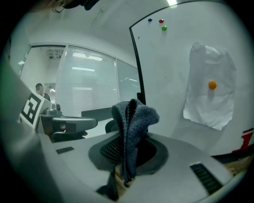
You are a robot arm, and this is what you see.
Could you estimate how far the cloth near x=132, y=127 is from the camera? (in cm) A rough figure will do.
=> I'd estimate 7 cm.
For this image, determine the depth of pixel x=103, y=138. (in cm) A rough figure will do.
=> Looks like 7 cm.
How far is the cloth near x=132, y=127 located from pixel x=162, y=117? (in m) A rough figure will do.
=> Best guess: 0.21 m.
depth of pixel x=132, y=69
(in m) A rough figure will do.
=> The depth is 2.05 m.
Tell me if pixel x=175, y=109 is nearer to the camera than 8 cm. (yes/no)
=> no
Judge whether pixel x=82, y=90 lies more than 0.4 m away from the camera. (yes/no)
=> yes
